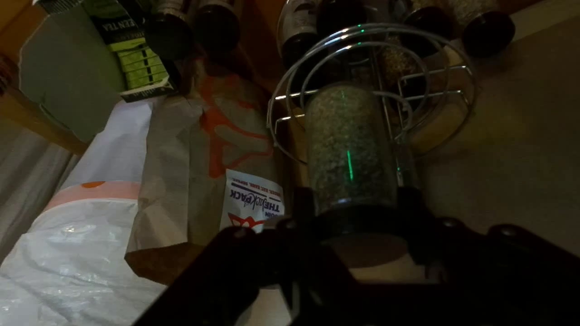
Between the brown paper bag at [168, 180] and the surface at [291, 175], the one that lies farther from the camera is the surface at [291, 175].
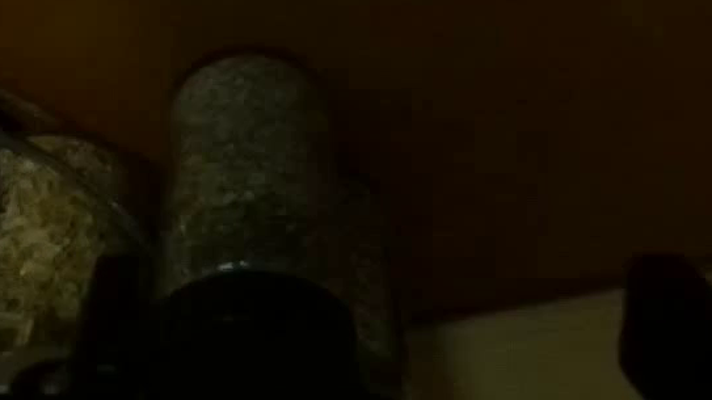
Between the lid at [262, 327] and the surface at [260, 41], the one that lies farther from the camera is the surface at [260, 41].
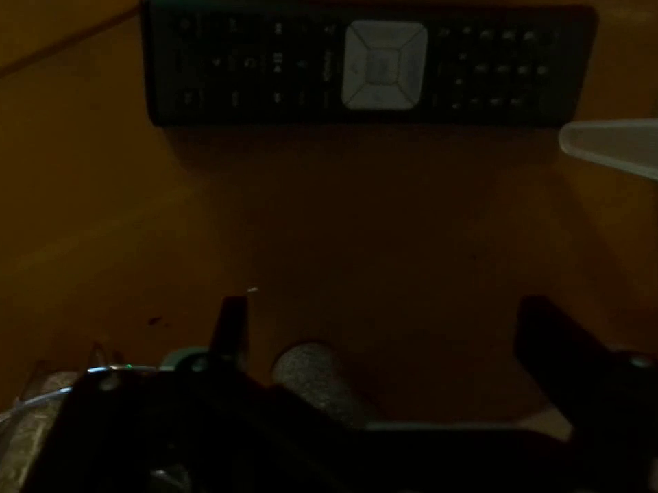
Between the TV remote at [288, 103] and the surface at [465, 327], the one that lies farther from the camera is the surface at [465, 327].
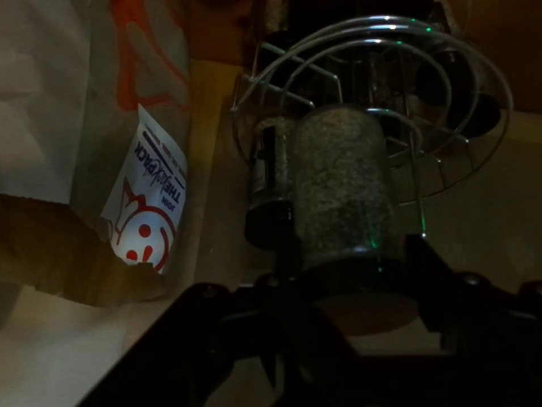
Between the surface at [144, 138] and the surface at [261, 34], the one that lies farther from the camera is the surface at [261, 34].
